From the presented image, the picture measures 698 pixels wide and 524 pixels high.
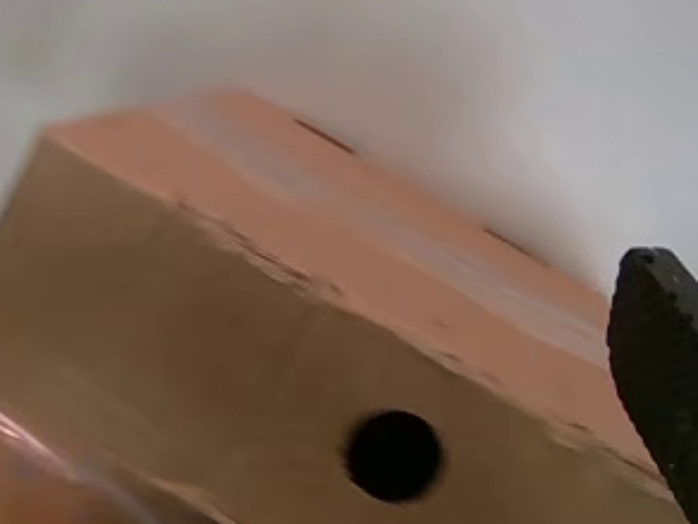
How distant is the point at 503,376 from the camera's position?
0.204 m

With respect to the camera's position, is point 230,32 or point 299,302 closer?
point 299,302

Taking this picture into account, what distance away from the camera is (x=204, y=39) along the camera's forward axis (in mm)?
414

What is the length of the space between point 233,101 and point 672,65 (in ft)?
0.581

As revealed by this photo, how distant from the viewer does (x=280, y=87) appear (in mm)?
421

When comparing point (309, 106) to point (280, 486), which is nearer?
point (280, 486)

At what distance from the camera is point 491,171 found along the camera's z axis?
0.438 metres

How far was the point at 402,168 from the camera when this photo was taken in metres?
0.436

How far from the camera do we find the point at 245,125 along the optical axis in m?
0.340

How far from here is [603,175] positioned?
44.1 cm

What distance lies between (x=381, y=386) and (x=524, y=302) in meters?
0.129

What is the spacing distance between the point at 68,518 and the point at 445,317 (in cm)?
18.2

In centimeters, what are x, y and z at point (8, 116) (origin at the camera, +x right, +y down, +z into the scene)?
(-14.2, -6.1, 41.6)

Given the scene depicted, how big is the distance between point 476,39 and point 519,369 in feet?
0.766

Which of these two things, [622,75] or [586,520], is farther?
[622,75]

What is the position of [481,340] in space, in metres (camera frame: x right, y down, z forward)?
(0.027, 0.016, 0.226)

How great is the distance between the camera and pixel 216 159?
10.15 inches

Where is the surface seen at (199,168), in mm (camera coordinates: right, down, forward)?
(-34, -21, 234)

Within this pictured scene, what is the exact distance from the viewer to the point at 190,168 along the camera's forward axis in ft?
0.747

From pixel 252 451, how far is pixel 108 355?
0.109ft

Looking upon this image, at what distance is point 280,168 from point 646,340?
6.21 inches
